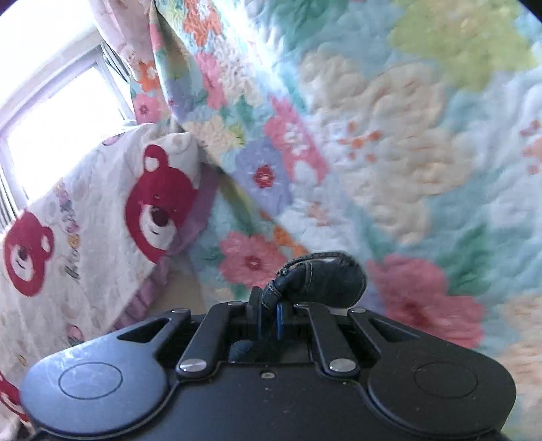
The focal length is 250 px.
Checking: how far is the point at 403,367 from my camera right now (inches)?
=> Estimated at 2.0 in.
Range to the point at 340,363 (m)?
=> Around 0.056 m.
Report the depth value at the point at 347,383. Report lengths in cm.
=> Around 4.9 cm.
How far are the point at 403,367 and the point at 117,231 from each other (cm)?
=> Best guess: 58.0 cm.
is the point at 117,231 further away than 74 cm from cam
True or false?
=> False.
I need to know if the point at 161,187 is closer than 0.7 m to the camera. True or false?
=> True.
